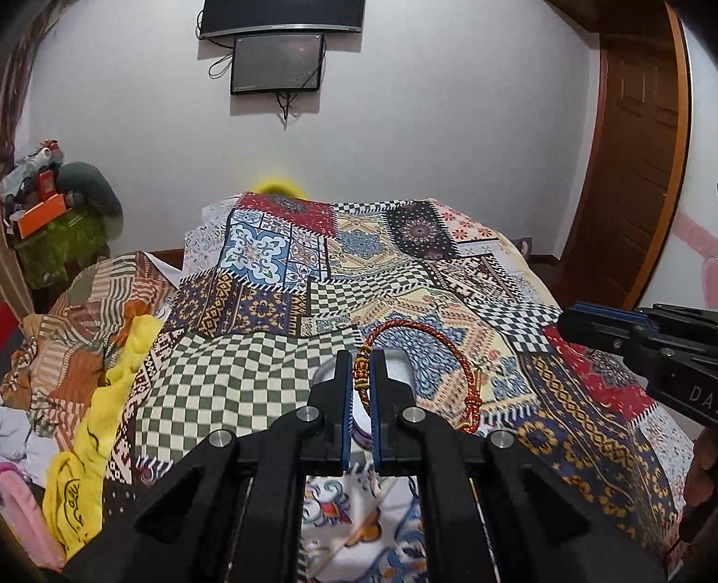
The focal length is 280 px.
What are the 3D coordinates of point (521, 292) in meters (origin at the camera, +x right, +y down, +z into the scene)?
(0.344, 0.002, 0.533)

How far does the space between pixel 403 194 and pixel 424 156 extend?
0.783 ft

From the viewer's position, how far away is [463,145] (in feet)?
4.330

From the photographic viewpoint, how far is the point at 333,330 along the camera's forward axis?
0.376 meters

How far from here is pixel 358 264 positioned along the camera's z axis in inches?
23.13

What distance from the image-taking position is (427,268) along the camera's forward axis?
19.45 inches

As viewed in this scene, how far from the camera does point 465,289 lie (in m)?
0.464

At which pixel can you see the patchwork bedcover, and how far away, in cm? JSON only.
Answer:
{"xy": [251, 382], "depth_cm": 27.5}

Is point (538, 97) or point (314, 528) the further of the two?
point (538, 97)

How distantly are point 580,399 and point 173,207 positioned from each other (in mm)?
1623

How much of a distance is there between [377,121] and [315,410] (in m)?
1.392

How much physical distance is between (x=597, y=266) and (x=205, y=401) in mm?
2184

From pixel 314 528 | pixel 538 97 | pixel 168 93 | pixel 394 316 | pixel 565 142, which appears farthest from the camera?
pixel 565 142

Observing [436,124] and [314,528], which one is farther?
[436,124]

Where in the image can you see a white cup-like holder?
(401,366)

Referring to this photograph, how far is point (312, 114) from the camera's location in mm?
1105

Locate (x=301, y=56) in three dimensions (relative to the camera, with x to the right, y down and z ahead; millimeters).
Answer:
(-249, -997, 876)

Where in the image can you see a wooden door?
(639, 174)

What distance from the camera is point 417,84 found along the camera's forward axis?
1091mm

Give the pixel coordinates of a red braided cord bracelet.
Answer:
(446,347)

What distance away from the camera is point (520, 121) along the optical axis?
1.259 metres
